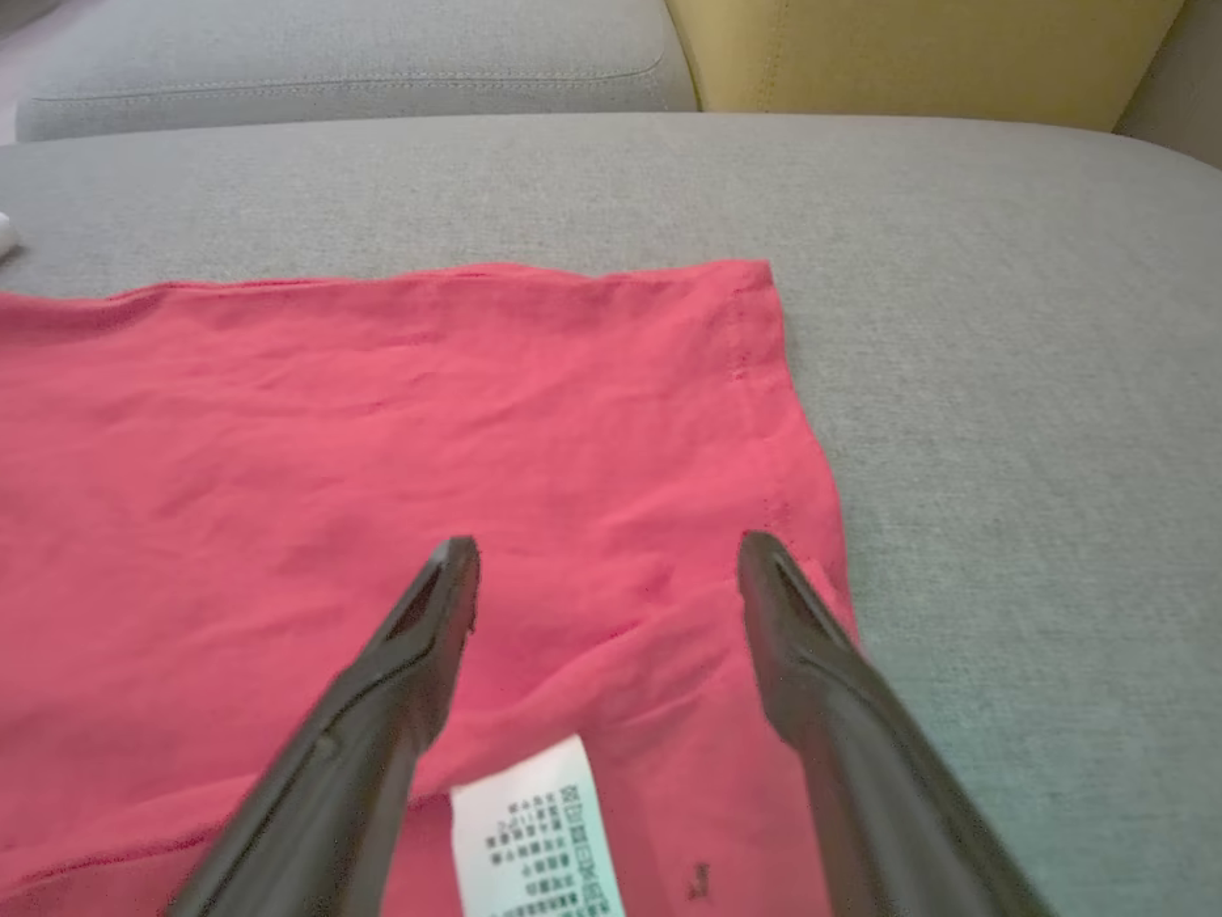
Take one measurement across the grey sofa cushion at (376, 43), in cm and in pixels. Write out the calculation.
True size ≈ 52.1 cm
Endpoints: (47, 59), (673, 30)
Size in pixels = √((673 - 47)² + (59 - 30)²) = 627 px
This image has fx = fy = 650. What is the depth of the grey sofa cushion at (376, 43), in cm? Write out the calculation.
Distance = focal length · true size / size in pixels = 650 · 52.1 / 627 = 54.0 cm
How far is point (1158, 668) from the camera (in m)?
0.152
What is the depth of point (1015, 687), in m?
0.149
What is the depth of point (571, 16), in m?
0.526
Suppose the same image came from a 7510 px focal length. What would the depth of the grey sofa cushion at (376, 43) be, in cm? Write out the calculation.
Distance = focal length · true size / size in pixels = 7510 · 52.1 / 627 = 624.0 cm
